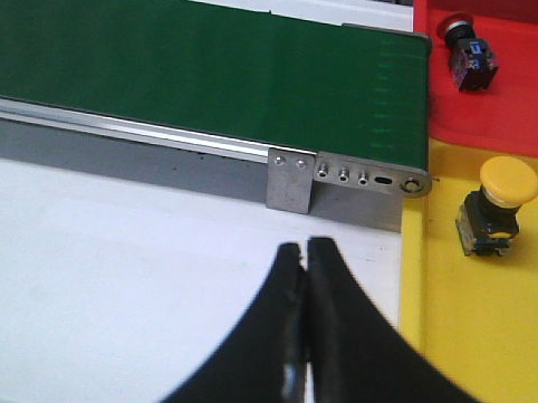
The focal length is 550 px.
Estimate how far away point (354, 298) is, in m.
0.087
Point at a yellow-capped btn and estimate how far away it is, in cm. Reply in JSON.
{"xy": [487, 223], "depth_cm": 37.9}
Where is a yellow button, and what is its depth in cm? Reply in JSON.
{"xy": [509, 180], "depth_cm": 35.8}
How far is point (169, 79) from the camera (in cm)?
41.7
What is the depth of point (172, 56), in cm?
43.6
